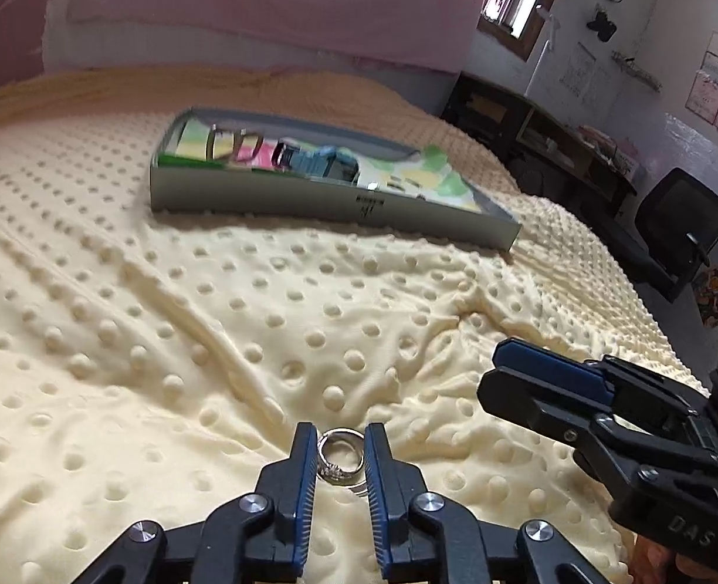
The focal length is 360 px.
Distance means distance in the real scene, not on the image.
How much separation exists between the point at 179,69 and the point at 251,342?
106.5cm

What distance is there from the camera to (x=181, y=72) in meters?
0.816

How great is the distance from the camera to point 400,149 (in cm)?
51.8

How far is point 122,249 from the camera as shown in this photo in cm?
17.6

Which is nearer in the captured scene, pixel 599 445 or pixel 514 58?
pixel 599 445

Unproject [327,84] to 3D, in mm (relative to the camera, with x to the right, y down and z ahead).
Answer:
(-77, -577, 878)

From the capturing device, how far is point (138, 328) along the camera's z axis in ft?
0.483

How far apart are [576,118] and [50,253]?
215.7cm

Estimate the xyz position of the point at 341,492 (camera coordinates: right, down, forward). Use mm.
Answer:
(-6, 71, 115)

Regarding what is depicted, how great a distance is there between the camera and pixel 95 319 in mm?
140

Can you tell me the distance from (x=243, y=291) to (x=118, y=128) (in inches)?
13.18

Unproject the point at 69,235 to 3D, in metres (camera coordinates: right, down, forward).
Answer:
(-0.179, -0.044, 0.172)

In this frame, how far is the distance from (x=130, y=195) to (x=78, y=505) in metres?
0.224

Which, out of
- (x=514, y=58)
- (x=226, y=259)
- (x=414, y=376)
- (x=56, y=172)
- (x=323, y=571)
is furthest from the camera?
(x=514, y=58)

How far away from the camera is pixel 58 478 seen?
0.073m

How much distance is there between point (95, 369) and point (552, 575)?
179mm

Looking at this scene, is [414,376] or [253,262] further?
[253,262]

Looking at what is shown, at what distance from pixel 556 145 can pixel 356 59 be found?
822 mm

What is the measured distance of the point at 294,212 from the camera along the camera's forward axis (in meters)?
0.265

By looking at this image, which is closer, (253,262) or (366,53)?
(253,262)

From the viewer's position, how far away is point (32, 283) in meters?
0.135

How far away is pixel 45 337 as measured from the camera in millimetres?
122

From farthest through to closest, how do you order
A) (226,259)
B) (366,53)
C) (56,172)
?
(366,53) → (56,172) → (226,259)
